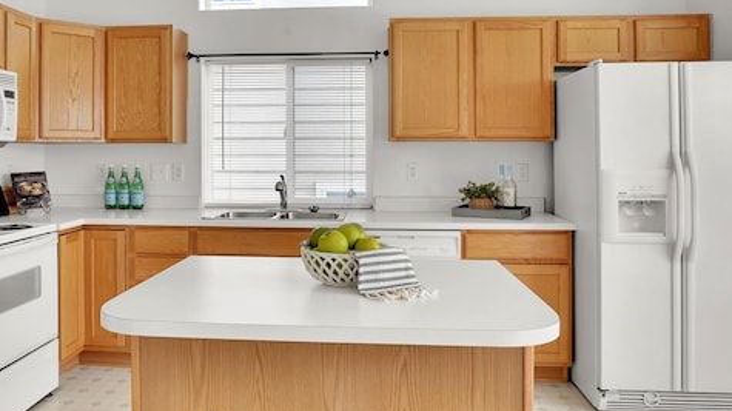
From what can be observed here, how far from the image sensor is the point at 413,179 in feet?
13.6

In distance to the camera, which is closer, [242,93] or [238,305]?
[238,305]

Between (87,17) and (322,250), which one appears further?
(87,17)

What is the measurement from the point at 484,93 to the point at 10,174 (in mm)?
2912

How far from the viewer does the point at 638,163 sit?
313 cm

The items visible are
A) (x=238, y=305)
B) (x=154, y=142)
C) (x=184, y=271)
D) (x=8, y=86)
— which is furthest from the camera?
(x=154, y=142)

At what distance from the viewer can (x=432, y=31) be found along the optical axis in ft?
12.4

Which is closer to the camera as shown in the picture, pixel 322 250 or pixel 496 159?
pixel 322 250

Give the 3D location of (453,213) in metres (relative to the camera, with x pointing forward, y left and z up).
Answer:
(3.80, -0.51, -0.04)

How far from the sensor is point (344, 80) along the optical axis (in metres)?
4.17

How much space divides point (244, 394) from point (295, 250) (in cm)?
190

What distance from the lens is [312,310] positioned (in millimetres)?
1483

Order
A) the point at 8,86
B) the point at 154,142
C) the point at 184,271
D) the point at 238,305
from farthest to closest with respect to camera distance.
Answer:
the point at 154,142 → the point at 8,86 → the point at 184,271 → the point at 238,305

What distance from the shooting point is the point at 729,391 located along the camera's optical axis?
3.15m

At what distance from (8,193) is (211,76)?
146cm

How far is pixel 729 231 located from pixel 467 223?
121 cm

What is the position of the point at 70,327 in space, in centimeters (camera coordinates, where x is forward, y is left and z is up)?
(341, 161, -66)

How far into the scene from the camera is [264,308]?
4.90ft

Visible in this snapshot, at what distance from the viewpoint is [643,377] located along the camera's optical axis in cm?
317

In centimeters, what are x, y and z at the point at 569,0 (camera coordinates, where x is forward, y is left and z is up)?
(410, -127, 128)

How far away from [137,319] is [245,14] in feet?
10.3

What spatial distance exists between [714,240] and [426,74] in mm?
1707

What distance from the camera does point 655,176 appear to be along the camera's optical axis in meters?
3.11
